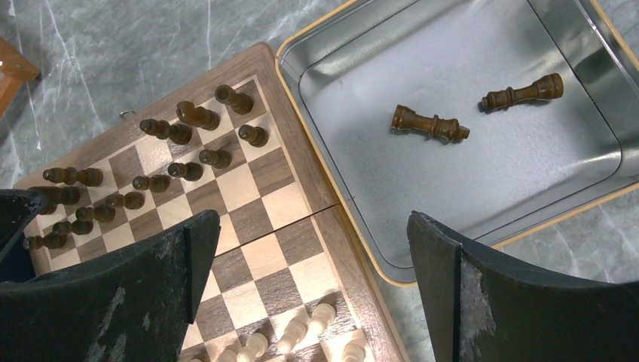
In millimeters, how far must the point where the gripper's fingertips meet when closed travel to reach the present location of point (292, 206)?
101

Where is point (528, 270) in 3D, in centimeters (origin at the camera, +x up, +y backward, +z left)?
(-2.1, -7.7, -4.8)

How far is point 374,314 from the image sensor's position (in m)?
0.232

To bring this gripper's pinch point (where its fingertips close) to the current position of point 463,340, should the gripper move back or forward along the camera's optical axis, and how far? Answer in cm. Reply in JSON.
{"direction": "back", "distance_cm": 5.9}

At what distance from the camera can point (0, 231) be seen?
0.229m

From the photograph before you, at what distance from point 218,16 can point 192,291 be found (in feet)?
0.875

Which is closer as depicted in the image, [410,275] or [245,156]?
[410,275]

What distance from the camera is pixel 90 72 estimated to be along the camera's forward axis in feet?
1.082

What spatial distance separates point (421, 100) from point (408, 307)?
16.0 cm

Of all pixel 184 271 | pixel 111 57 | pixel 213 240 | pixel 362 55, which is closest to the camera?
pixel 184 271

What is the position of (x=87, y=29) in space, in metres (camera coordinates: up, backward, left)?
(0.155, -0.333, 0.246)

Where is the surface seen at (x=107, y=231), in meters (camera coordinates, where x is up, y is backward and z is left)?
(-0.046, -0.287, 0.193)

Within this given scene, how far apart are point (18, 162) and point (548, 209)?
49.7 centimetres

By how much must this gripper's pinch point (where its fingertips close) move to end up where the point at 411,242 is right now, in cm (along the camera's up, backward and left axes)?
(-0.9, 0.7, -4.3)

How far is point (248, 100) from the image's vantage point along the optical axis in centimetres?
25.6

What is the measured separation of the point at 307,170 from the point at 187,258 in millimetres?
139

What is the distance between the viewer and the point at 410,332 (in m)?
0.249

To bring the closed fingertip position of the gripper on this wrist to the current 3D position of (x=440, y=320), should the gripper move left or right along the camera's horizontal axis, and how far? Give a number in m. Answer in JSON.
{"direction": "right", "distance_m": 0.044}

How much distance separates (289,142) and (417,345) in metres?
0.183

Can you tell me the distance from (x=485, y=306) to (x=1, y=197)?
0.309 m

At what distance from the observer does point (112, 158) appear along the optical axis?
28.9 cm

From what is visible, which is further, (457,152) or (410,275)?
(457,152)

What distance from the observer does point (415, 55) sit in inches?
10.05

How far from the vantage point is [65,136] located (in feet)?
1.096

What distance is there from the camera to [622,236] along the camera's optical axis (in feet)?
0.730

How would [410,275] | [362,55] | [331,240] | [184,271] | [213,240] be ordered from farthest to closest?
[362,55] → [331,240] → [410,275] → [213,240] → [184,271]
